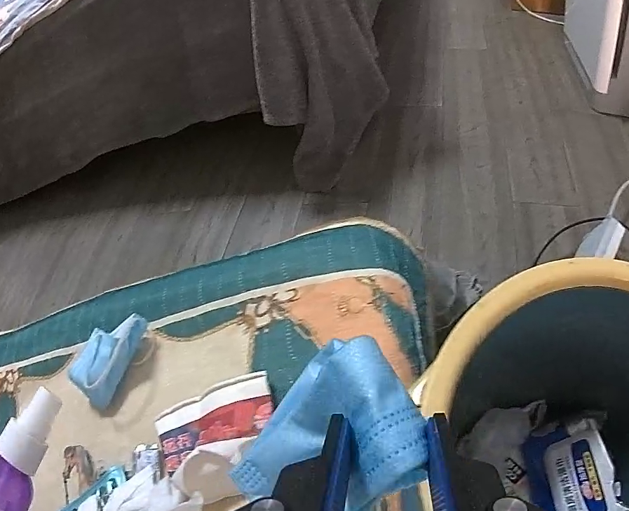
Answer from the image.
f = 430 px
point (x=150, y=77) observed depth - 71.0 cm
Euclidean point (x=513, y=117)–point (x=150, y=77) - 71.4 cm
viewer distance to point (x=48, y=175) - 98.4 cm
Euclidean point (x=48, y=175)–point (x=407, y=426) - 118.4 cm
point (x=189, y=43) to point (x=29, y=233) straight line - 75.8 cm
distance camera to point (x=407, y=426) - 10.4 cm
